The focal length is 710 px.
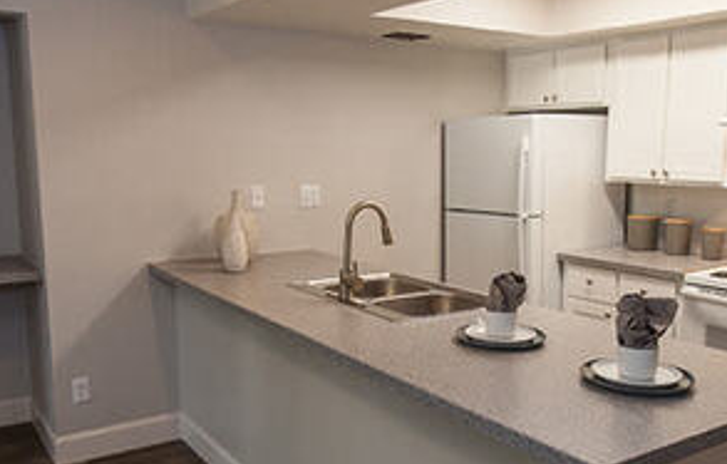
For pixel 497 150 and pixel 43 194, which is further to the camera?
pixel 497 150

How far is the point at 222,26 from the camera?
349 cm

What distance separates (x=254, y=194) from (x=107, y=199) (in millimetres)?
705

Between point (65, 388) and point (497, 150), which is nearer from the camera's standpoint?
point (65, 388)

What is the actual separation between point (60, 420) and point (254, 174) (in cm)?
147

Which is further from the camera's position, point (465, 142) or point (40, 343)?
point (465, 142)

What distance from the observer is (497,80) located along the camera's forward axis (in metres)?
4.46

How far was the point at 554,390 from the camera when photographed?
1598 millimetres

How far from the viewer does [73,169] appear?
126 inches

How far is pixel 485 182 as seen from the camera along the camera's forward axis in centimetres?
398

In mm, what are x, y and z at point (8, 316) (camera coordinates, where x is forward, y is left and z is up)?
(3735, 1826, -441)

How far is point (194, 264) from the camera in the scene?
11.4 feet

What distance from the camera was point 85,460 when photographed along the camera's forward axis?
335cm

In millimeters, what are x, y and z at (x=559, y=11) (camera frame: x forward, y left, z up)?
(3758, -1038, 1158)

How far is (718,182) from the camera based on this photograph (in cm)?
337

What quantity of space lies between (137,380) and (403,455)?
1.92m

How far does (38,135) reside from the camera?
3.11 meters

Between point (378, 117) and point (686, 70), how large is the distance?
159 cm

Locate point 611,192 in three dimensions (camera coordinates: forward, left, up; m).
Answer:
(4.09, -1.44, 0.22)

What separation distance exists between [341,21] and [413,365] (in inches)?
81.5

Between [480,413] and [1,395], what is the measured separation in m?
3.16
